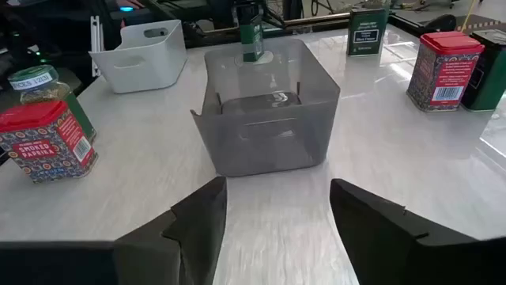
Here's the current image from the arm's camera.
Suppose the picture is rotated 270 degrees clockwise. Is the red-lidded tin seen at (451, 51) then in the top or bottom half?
top
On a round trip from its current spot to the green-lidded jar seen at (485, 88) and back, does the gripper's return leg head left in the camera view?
yes
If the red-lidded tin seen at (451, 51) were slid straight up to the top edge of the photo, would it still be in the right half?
yes
